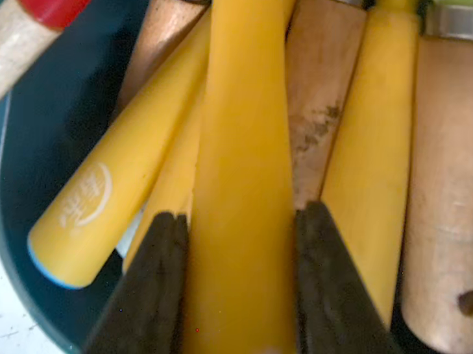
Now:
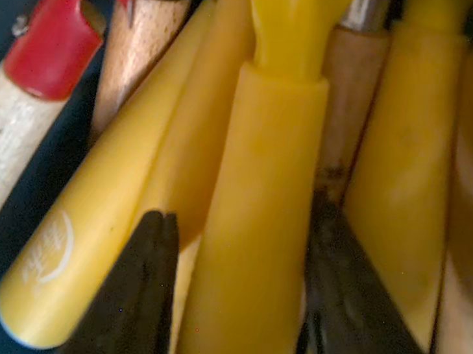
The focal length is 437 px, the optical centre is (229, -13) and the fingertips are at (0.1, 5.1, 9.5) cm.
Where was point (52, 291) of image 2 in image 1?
[89, 232]
